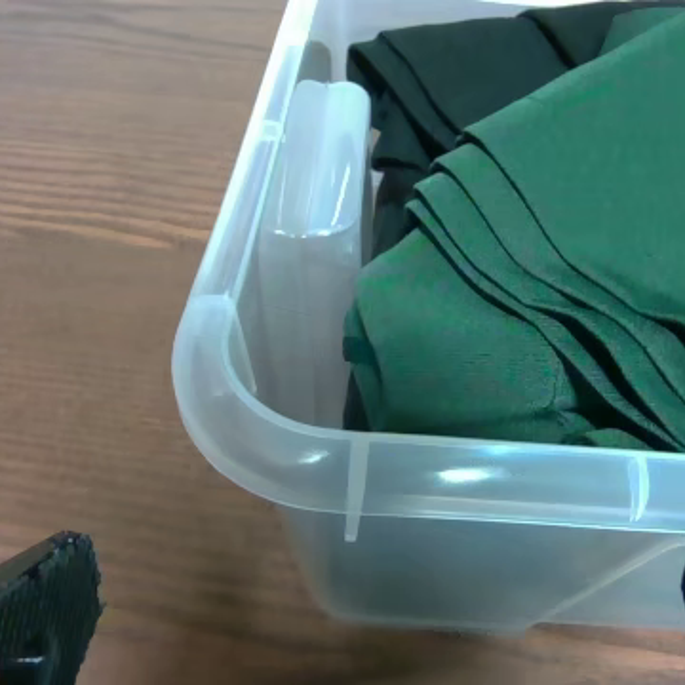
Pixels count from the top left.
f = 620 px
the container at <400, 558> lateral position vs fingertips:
Right: 0.7 cm
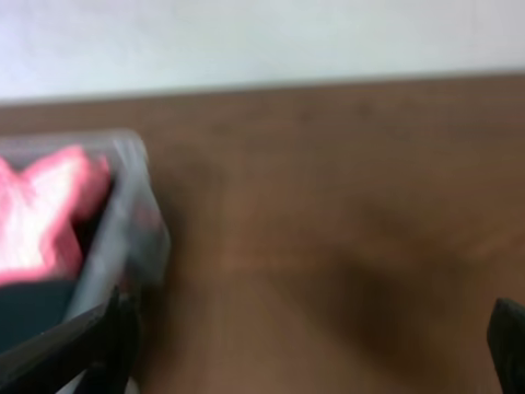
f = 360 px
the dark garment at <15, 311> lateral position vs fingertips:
Left: 20.9 cm
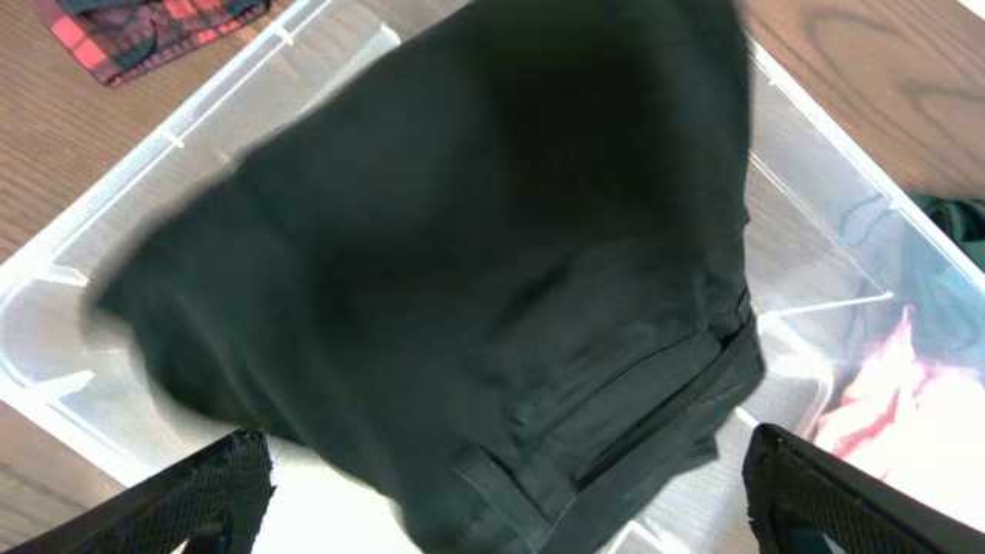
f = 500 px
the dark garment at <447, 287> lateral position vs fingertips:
Left: 2.1 cm
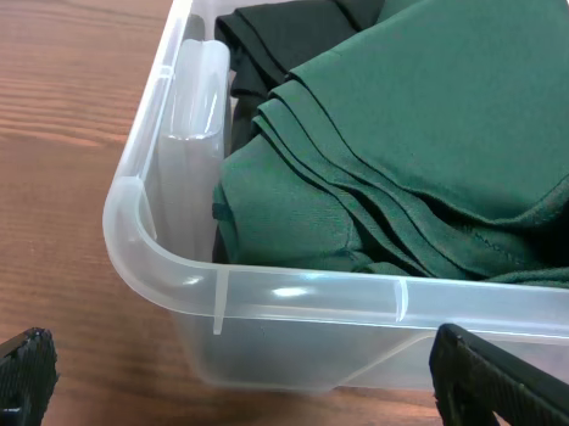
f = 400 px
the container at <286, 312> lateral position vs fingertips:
Right: 1.4 cm
